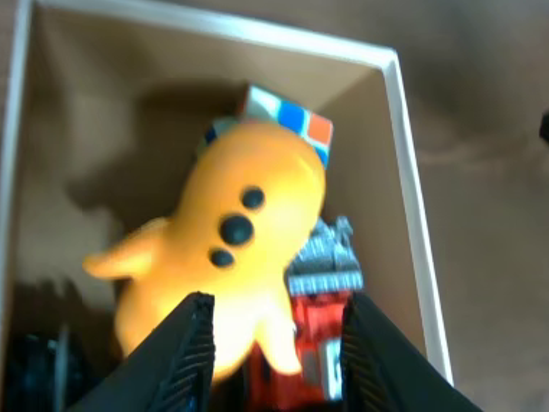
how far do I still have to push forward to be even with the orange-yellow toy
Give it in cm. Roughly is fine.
about 8 cm

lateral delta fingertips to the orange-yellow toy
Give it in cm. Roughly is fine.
2 cm to the left

